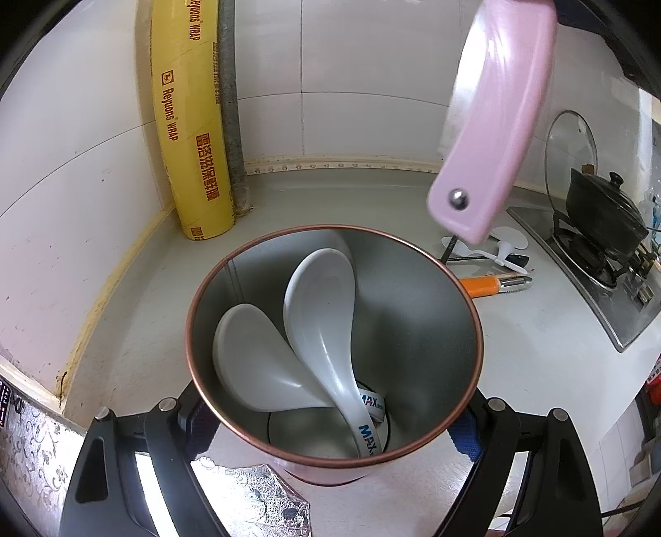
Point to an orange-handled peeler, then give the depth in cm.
(483, 286), 25.0 centimeters
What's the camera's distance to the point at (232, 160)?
32.2 centimeters
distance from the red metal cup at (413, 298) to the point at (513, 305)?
23.4 centimeters
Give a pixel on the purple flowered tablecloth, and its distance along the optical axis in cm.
I can't see the purple flowered tablecloth here.
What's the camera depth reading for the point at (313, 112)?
37.3 centimeters
